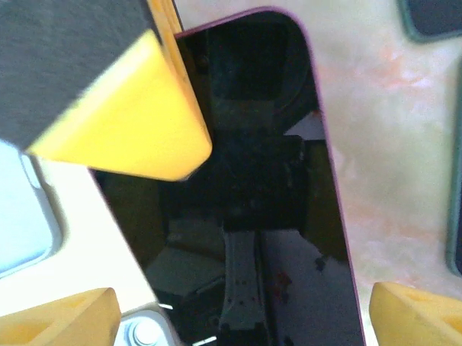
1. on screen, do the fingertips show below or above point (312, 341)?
above
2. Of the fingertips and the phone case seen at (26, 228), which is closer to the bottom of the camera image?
the fingertips
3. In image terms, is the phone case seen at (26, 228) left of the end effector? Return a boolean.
true
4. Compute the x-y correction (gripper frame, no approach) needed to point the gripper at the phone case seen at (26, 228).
13.4 cm left / 3.0 cm down
